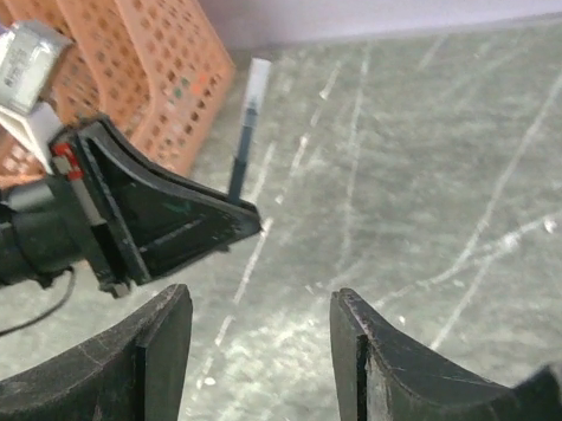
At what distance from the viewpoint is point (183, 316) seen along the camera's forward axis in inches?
5.74

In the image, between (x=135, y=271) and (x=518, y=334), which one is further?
(x=518, y=334)

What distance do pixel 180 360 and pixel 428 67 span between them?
0.52 m

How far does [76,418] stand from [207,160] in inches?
22.81

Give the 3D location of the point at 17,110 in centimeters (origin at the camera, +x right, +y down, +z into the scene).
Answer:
(-13.1, -4.9, 25.6)

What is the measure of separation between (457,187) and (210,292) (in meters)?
0.26

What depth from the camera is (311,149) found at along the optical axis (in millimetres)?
577

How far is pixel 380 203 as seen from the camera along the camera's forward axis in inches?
19.47

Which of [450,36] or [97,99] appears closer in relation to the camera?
[450,36]

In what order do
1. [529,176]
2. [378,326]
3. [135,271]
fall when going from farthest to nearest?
[529,176]
[135,271]
[378,326]

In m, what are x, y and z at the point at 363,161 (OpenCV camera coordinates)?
(0.086, -0.050, 0.537)

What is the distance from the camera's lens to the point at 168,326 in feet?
0.41

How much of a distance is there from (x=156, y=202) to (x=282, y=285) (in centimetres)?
20.3

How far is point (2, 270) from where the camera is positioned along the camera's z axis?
11.47 inches

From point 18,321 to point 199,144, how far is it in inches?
12.02

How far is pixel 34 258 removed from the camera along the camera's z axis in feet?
0.96

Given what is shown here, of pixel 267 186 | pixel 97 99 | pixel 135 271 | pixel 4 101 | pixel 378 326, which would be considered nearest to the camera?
pixel 378 326

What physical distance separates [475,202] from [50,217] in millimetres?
345

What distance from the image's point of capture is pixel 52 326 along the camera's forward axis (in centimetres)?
57.5

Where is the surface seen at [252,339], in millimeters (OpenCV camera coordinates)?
(-26, 118, 461)

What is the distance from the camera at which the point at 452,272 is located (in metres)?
0.42

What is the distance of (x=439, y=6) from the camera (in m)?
0.61

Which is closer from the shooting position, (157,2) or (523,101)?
(523,101)
